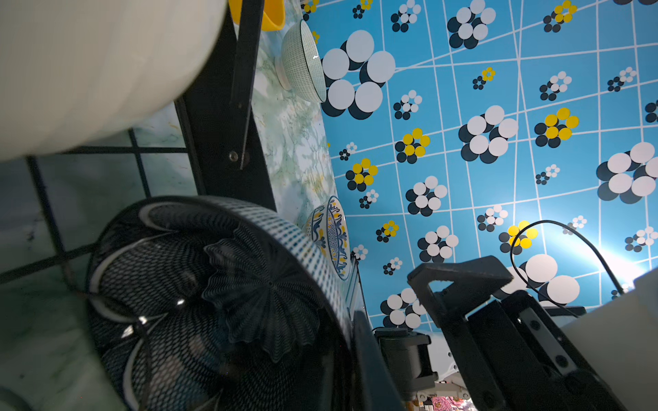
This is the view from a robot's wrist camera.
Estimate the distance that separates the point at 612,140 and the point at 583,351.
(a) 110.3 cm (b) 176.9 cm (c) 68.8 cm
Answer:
(c)
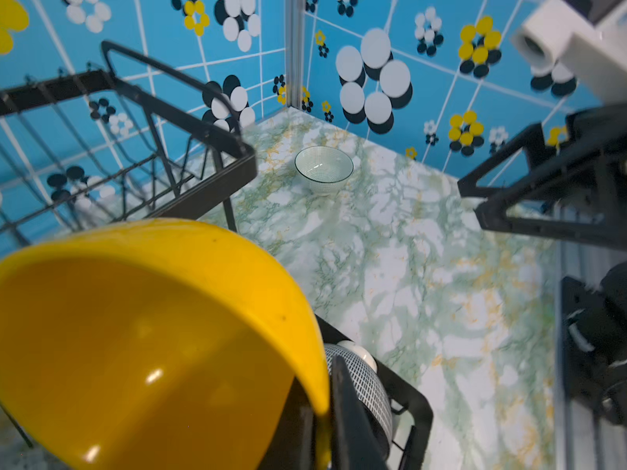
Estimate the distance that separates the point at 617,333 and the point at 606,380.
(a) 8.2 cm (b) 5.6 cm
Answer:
(b)
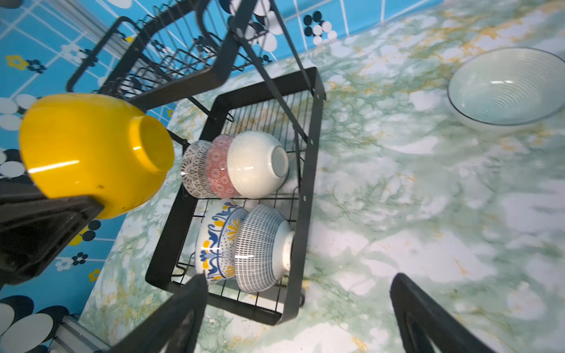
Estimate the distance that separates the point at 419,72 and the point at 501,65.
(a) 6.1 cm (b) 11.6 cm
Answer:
(b)
